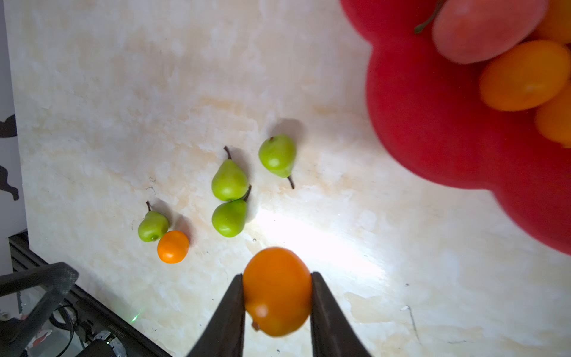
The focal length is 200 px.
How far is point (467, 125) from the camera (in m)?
0.12
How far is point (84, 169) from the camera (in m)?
0.28
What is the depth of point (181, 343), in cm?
28.0
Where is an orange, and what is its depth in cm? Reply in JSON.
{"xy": [276, 278], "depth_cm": 8.0}
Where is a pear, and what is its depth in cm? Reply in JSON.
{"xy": [229, 180], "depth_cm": 17.5}
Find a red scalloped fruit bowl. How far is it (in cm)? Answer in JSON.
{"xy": [467, 145], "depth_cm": 11.1}
